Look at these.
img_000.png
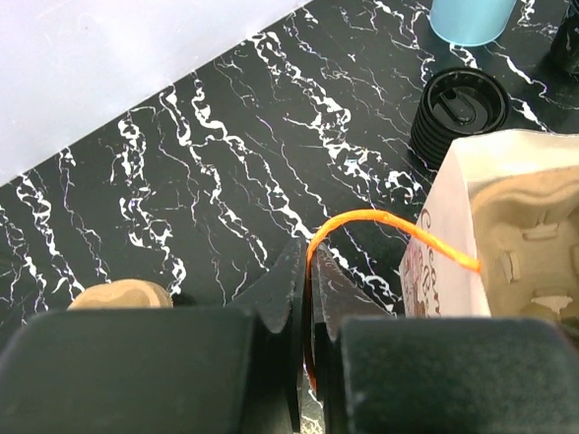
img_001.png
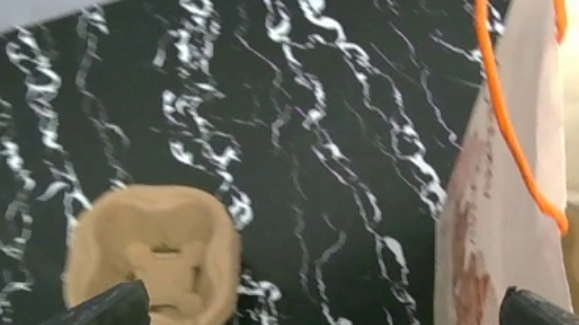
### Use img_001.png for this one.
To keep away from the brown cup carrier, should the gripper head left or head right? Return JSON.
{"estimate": "right"}

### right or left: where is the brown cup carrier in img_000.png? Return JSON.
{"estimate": "right"}

